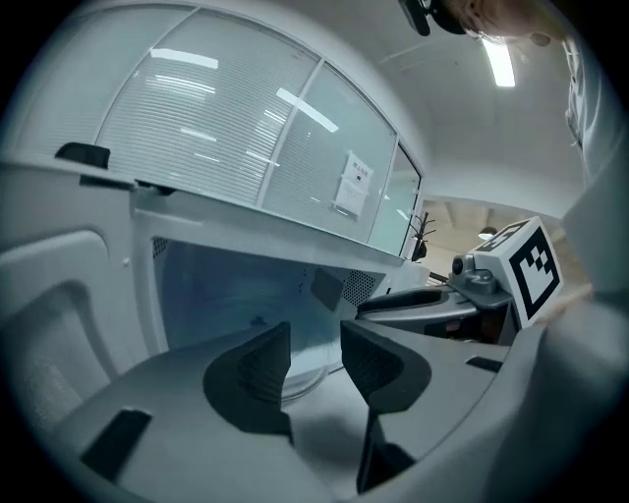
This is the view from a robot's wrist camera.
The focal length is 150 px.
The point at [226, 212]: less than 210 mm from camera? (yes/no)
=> Yes.
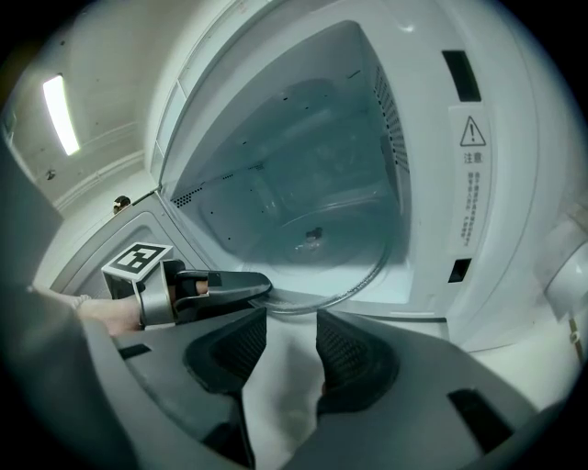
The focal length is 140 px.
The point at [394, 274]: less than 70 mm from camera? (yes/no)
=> No.
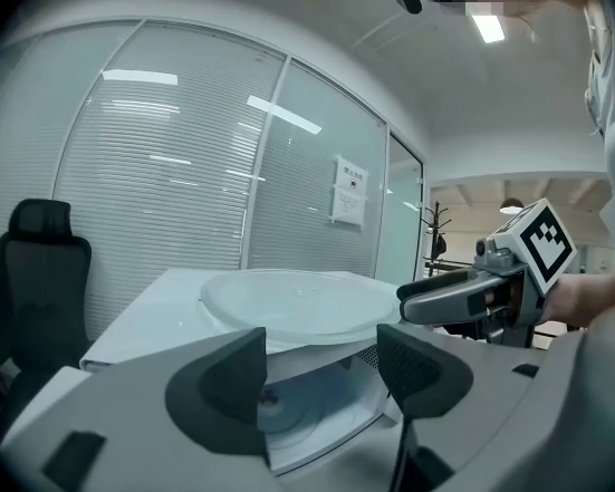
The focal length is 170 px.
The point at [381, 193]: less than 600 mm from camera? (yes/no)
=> No.
